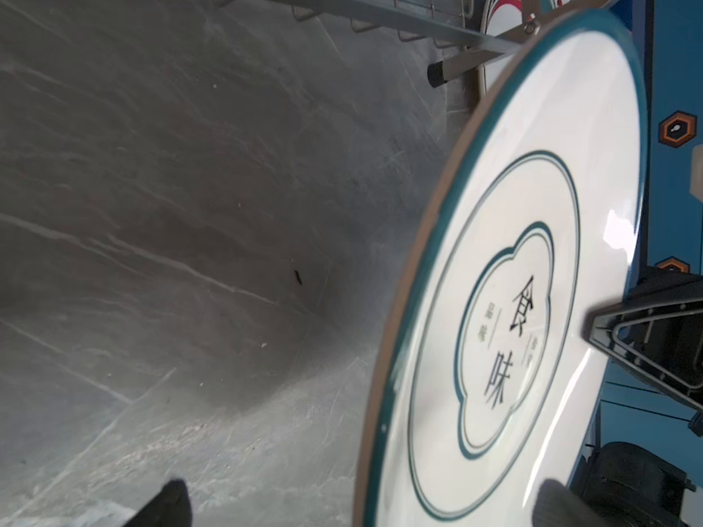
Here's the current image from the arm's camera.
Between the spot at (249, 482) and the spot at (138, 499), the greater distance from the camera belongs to the spot at (249, 482).
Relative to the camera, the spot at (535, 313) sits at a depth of 14cm.
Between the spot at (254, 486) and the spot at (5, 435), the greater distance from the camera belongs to the spot at (254, 486).
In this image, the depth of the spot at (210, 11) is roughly 19cm.
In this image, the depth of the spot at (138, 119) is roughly 17cm.
